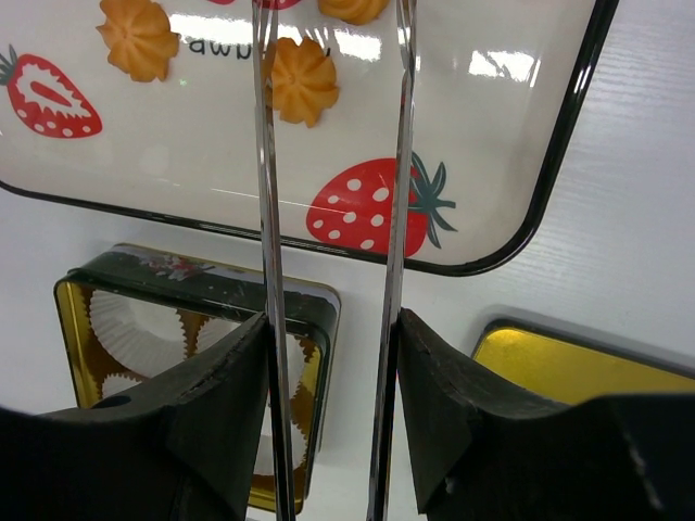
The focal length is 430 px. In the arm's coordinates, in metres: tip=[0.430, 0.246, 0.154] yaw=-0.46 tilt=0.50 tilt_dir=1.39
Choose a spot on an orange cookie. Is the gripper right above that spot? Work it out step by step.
Orange cookie: at (141, 40)
Going straight down, the gripper lands at: (370, 221)
Offset right in the picture ≈ -0.124 m
Offset up in the picture ≈ 0.100 m
Picture right, in the arm's axes = (cos(yaw), sin(yaw)) = (cos(-0.46), sin(-0.46)) = (0.896, -0.444)
Picture up, in the arm's axes = (-sin(yaw), cos(yaw)) = (0.444, 0.896)
Move = offset right · picture right + offset up · picture up = -0.124 · (0.896, -0.444) + 0.100 · (0.444, 0.896) = (-0.067, 0.145) m
New position = tip + move = (0.430, 0.246) + (-0.067, 0.145) = (0.363, 0.391) m
Distance to move = √((-0.067)² + 0.145²) = 0.160 m
Lined up (within 0.02 m)? 0.160 ≥ 0.02, so no
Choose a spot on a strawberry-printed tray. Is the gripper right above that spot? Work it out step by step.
Strawberry-printed tray: at (163, 151)
Going straight down, the gripper lands at: (370, 221)
Offset right in the picture ≈ -0.126 m
Offset up in the picture ≈ 0.040 m
Picture right, in the arm's axes = (cos(yaw), sin(yaw)) = (cos(-0.46), sin(-0.46)) = (0.896, -0.444)
Picture up, in the arm's axes = (-sin(yaw), cos(yaw)) = (0.444, 0.896)
Move = offset right · picture right + offset up · picture up = -0.126 · (0.896, -0.444) + 0.040 · (0.444, 0.896) = (-0.095, 0.092) m
New position = tip + move = (0.430, 0.246) + (-0.095, 0.092) = (0.335, 0.338) m
Distance to move = √((-0.095)² + 0.092²) = 0.132 m
Lined up (within 0.02 m)? 0.132 ≥ 0.02, so no
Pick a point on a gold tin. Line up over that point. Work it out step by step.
Gold tin: at (203, 290)
Going straight down, the gripper lands at: (370, 221)
Offset right in the picture ≈ -0.097 m
Offset up in the picture ≈ -0.037 m
Picture right, in the arm's axes = (cos(yaw), sin(yaw)) = (cos(-0.46), sin(-0.46)) = (0.896, -0.444)
Picture up, in the arm's axes = (-sin(yaw), cos(yaw)) = (0.444, 0.896)
Move = offset right · picture right + offset up · picture up = -0.097 · (0.896, -0.444) + (-0.037) · (0.444, 0.896) = (-0.103, 0.010) m
New position = tip + move = (0.430, 0.246) + (-0.103, 0.010) = (0.327, 0.256) m
Distance to move = √((-0.103)² + 0.010²) = 0.103 m
Lined up to begin with (within 0.02 m)? 0.103 ≥ 0.02, so no
